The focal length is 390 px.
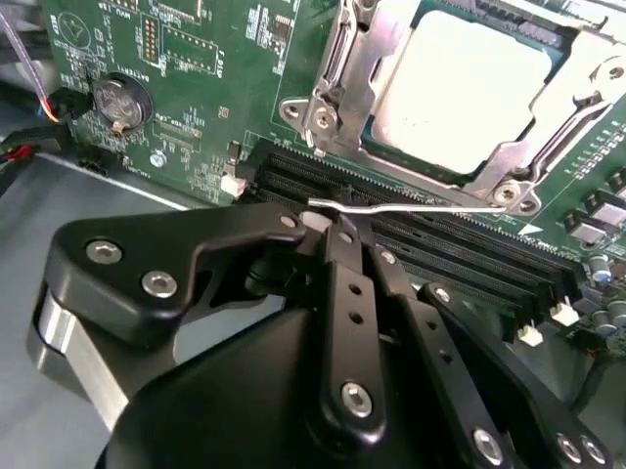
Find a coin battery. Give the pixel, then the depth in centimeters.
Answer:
[119,99], 14.8 centimeters

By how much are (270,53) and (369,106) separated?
0.04 m

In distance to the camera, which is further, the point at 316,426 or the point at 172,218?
the point at 172,218

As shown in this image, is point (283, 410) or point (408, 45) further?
point (408, 45)

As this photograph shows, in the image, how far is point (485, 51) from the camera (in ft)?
0.34

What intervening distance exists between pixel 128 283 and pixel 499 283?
0.504 feet

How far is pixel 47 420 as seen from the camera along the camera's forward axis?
0.396ft

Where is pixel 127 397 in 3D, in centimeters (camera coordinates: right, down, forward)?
(-3.0, 2.7, 6.2)

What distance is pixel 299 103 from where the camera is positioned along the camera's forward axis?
137mm

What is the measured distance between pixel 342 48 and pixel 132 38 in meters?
0.08

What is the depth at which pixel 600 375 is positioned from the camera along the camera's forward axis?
0.17 meters

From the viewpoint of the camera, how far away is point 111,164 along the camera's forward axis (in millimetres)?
179

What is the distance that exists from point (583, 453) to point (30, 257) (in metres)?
0.19

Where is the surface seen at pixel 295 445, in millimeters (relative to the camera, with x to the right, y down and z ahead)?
(-2, 33, 60)

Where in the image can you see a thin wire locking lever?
[411,209]

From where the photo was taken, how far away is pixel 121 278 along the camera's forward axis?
7.1 centimetres

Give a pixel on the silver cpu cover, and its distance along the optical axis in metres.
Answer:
(337, 78), 0.122 metres

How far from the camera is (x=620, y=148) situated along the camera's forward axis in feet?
0.40

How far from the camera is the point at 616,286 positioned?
16.1cm
